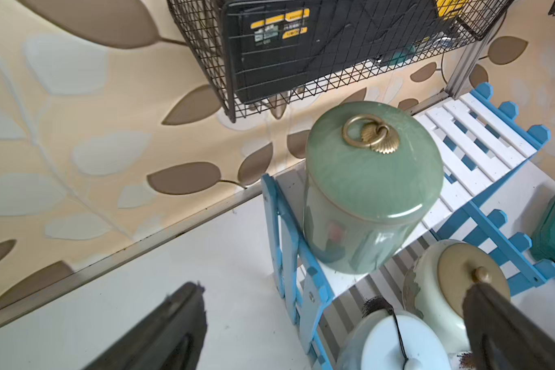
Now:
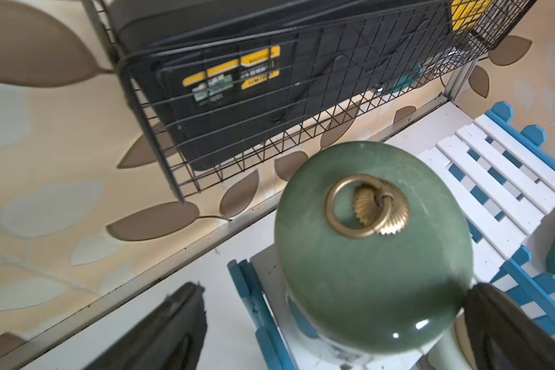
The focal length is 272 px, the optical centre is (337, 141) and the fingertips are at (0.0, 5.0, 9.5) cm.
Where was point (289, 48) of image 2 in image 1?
[315, 11]
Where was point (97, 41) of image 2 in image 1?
[164, 14]
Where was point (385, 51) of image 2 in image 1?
[382, 25]
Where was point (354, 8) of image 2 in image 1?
out of view
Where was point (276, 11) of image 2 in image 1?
out of view
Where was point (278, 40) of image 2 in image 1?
[309, 4]
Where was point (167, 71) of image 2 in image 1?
[245, 15]
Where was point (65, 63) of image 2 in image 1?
[136, 31]
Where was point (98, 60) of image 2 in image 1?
[160, 30]
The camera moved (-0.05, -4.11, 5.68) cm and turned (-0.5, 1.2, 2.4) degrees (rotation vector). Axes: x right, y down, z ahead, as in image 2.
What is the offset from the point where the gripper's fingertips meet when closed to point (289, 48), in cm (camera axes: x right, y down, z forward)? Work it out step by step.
Match in image 1: (315, 11)
Lens distortion: small, but non-square pixels can throw off triangulation
Estimated depth ≈ 11.4 cm
Right of the camera ≈ -2.0 cm
Down from the camera ≈ -3.7 cm
Offset = (right, down, depth) − fingertips = (-2.0, -3.7, 11.4) − (0.0, 5.0, 9.5) = (-2.0, -8.7, 1.9) cm
Is that point where the fingertips would close? no
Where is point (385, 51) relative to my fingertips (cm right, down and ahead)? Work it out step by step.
Match in image 1: (382, 25)
Lens distortion: small, but non-square pixels can throw off triangulation
Estimated depth ≈ 16.7 cm
Right of the camera ≈ 3.0 cm
Down from the camera ≈ -5.2 cm
Offset = (right, down, depth) − fingertips = (3.0, -5.2, 16.7) − (0.0, 5.0, 9.5) = (3.0, -10.2, 7.2) cm
Is that point where the fingertips would close? no
